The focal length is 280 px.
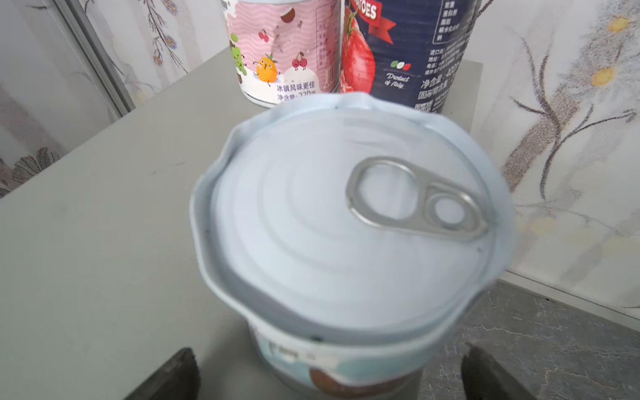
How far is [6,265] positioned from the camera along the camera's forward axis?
0.126 meters

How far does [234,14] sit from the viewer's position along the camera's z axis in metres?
0.162

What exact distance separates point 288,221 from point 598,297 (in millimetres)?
654

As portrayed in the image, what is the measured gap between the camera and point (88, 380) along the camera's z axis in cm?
9.9

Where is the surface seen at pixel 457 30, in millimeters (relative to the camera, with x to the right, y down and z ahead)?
(69, -79, 140)

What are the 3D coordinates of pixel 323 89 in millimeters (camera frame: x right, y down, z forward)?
(3, -71, 196)

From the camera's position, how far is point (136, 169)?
161 millimetres

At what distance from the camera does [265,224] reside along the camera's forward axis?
0.083 metres

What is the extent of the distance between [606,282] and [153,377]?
65.2 cm

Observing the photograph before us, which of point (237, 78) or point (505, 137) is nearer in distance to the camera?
point (237, 78)

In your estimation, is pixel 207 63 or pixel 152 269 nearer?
pixel 152 269

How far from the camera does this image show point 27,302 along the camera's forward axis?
0.116 metres

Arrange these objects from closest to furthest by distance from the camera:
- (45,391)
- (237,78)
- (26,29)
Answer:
(45,391) < (237,78) < (26,29)

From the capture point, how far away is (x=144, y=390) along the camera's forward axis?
77 mm

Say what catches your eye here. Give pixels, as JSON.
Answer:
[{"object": "white pull-tab lid", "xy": [343, 232]}]

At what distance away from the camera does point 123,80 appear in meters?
0.653

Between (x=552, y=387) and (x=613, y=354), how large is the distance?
124mm

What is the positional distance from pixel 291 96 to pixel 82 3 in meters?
0.619
